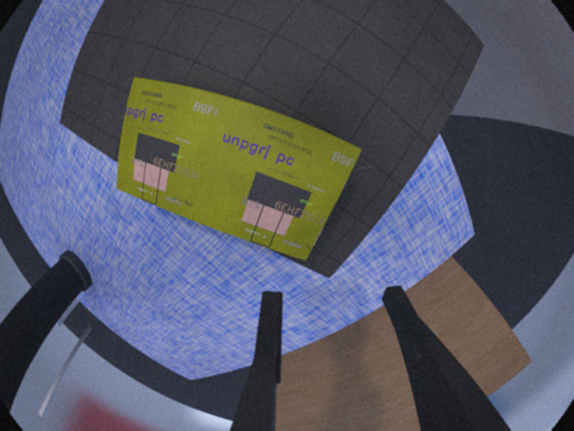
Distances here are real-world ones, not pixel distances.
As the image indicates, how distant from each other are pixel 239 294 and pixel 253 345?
0.440 ft

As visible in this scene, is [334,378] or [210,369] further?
[334,378]

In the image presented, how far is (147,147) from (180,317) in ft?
0.926

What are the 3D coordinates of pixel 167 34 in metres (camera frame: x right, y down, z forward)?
(-0.118, -0.178, 0.130)

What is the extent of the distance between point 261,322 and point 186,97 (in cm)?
14.3

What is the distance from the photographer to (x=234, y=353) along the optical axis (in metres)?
0.334

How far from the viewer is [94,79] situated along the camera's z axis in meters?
0.139

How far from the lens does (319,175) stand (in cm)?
14.2

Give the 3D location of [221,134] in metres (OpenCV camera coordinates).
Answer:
(-0.044, -0.054, 0.130)

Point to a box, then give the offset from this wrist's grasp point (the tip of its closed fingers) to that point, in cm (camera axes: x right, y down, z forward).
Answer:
(231, 165), offset (-6.1, -7.2, 4.8)

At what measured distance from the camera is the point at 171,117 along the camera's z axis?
124mm

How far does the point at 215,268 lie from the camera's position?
24.4cm

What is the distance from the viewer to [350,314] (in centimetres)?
27.9

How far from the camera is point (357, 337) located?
1.584 feet

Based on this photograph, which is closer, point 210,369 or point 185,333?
point 185,333

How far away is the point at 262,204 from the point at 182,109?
0.295 feet

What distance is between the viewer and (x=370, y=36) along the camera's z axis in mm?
134

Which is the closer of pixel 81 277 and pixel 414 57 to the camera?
pixel 414 57
